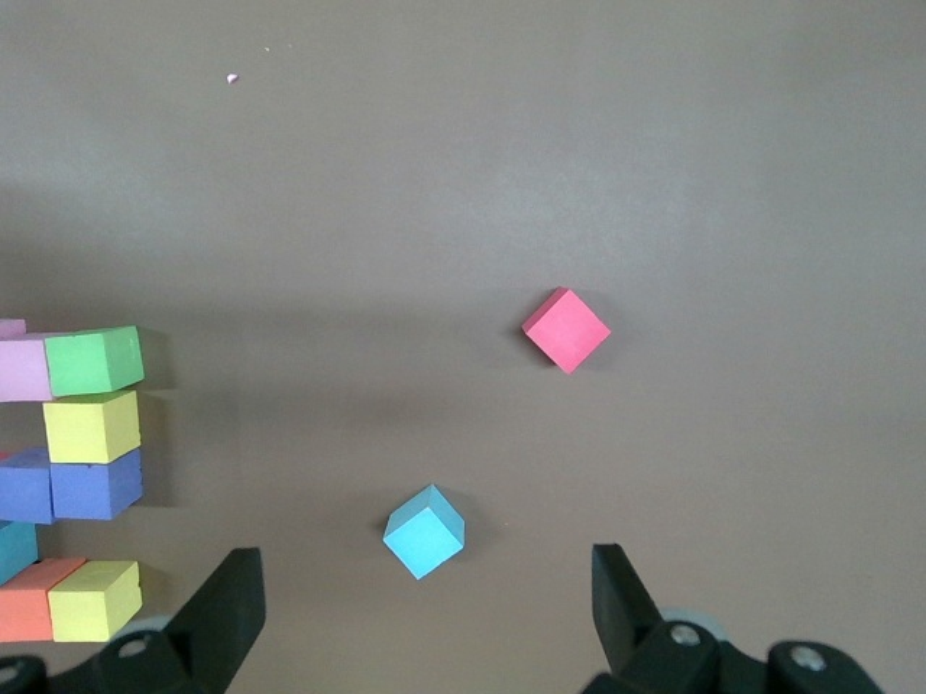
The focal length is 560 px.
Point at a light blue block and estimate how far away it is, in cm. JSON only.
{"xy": [426, 531], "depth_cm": 57.0}
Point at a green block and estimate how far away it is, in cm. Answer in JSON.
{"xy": [91, 362], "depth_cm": 53.8}
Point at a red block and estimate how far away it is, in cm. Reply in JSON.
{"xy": [23, 596], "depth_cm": 58.0}
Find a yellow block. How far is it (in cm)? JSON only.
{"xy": [97, 599], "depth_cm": 58.0}
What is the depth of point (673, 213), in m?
0.579
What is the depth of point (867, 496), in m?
0.625
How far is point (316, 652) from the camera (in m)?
0.659
